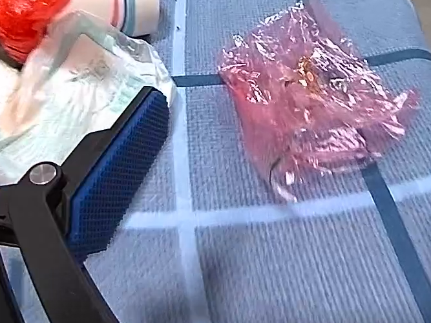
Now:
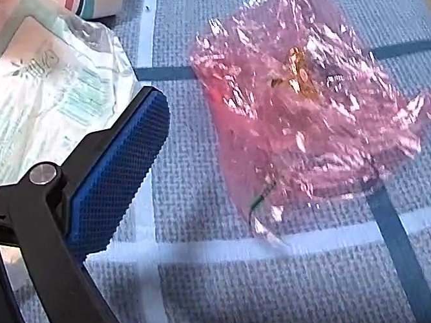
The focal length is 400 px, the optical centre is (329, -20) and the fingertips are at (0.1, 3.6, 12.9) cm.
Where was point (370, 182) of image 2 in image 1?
[364, 159]
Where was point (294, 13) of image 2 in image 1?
[302, 29]
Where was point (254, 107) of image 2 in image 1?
[271, 103]
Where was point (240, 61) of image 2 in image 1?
[258, 67]
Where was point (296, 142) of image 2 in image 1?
[305, 129]
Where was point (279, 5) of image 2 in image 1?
[289, 23]
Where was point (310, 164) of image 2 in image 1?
[316, 146]
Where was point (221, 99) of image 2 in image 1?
[244, 98]
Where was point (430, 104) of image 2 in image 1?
[412, 98]
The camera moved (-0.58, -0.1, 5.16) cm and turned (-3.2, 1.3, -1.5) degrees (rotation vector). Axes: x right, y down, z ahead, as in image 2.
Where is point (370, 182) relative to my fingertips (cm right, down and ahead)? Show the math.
Same point in image 1: (364, 159)
Lens distortion: large, but it has little effect on this depth
With the camera's turn undone = (364, 159) rotated by (3.2, -1.3, 1.5) degrees = (350, 133)
Disparity in y = 133 - 182 = -49 px
Pixels from centre = 133 - (-20) = 153 px
Depth = (focal length * move down - pixels from centre * move ahead) / disparity = (400 * (-0.1) - 153 * 5.16) / (-49) = (-40 - 789.48) / (-49) = -829.48 / (-49) = 16.9 cm
Right of the camera: about 1.9 cm
Down from the camera: about 9.4 cm
Offset = (right, down, depth) - fingertips = (1.9, 9.4, 16.9) - (0.1, 3.6, 12.9) = (1.8, 5.8, 4.0) cm
Would closing now pinch that exact spot? no
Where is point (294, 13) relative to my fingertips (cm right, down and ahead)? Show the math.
Same point in image 1: (302, 29)
Lens distortion: small
With the camera's turn undone = (302, 29) rotated by (3.2, -1.3, 1.5) degrees = (292, 6)
Disparity in y = 6 - 13 = -7 px, too small to triangulate
Depth by eye: about 21.2 cm
Right of the camera = (x - centre x) * depth / focal length = (294 - 329) * 21.2 / 400 = -1.9 cm
Down from the camera = (y - centre y) * depth / focal length = (13 - (-20)) * 21.2 / 400 = 1.7 cm
Offset = (right, down, depth) - fingertips = (-1.9, 1.7, 21.2) - (0.1, 3.6, 12.9) = (-2.0, -1.9, 8.3) cm
Would closing now pinch that exact spot? no
